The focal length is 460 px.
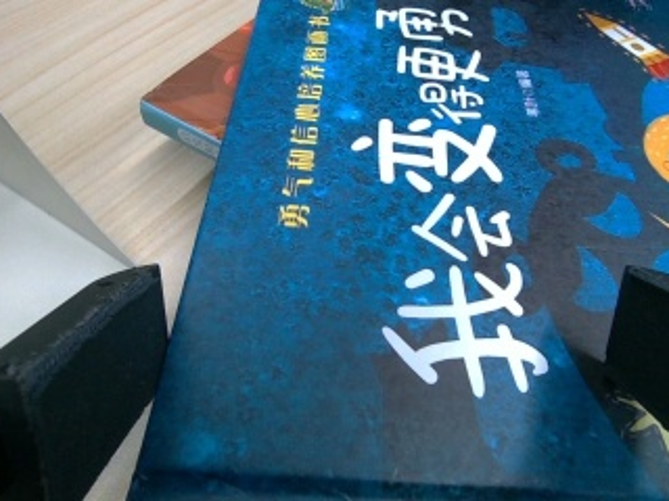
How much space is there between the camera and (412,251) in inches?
3.75

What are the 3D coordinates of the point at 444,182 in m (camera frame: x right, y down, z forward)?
(0.026, -0.016, 0.106)

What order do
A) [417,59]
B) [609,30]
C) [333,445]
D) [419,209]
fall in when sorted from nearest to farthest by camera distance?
[333,445] → [419,209] → [417,59] → [609,30]

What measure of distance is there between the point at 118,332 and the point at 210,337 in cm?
1.7

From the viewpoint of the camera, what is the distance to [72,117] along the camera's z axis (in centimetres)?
18.4

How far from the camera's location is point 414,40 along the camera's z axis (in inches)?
5.92

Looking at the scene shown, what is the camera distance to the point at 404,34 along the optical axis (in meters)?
0.153

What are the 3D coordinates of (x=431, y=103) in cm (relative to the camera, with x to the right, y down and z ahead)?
(2.8, -4.2, 12.8)

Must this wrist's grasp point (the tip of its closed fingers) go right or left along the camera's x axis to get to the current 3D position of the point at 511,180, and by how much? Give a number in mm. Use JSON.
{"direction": "right", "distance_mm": 30}

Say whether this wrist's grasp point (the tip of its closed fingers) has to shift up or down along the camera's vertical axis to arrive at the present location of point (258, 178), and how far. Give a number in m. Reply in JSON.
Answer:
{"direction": "up", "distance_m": 0.024}

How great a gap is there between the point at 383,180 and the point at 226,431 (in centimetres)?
6.3

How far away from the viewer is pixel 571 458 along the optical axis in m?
0.074

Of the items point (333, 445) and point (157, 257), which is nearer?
point (333, 445)

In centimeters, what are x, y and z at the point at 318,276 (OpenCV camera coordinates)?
(-0.3, 0.5, 9.1)

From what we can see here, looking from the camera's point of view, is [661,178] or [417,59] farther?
[417,59]

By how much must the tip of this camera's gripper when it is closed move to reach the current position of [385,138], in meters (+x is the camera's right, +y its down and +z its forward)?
(0.000, -0.036, 0.002)

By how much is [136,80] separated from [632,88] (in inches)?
7.52

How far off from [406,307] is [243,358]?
3.2 centimetres

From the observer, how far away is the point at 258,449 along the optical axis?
73mm

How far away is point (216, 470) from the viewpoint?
71mm

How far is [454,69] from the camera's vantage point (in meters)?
0.141

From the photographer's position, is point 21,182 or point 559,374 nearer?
point 559,374

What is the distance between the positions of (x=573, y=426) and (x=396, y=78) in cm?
10.3

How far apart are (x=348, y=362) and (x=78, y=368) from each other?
0.138 ft

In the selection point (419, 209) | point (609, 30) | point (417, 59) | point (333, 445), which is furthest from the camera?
point (609, 30)

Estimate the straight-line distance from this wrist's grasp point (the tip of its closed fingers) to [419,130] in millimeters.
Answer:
41

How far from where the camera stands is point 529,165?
0.370ft
